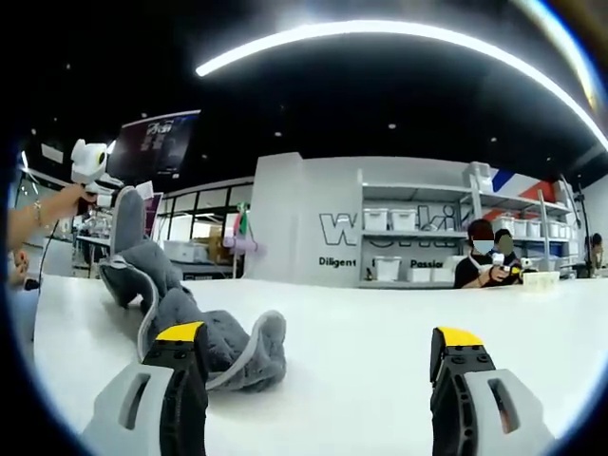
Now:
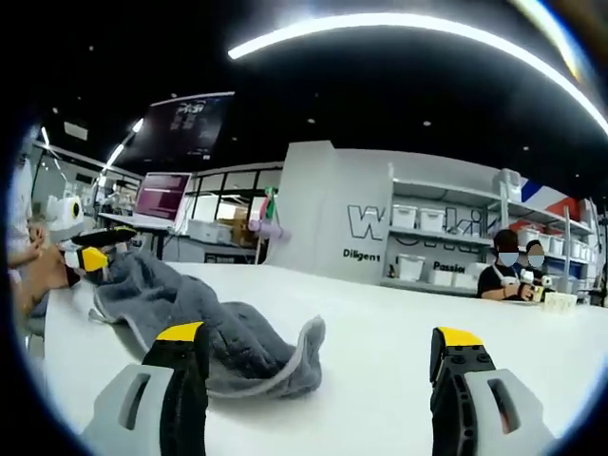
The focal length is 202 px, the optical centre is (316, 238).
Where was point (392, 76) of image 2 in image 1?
[356, 82]
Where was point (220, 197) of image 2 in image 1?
[194, 216]
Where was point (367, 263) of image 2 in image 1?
[343, 269]
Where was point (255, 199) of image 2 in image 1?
[228, 215]
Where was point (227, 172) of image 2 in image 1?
[199, 191]
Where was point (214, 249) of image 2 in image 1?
[191, 268]
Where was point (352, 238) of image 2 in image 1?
[327, 246]
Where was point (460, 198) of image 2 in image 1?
[431, 195]
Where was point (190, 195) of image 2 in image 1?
[164, 216]
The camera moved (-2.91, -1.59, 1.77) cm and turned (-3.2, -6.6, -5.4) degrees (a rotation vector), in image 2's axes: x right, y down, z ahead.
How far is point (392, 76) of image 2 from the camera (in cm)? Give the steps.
Same point in image 1: (356, 82)
Lens distortion: too large to triangulate
Depth: about 158.2 cm
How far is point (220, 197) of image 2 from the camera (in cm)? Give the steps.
Same point in image 1: (194, 216)
Lens distortion: too large to triangulate
Depth: about 462.0 cm
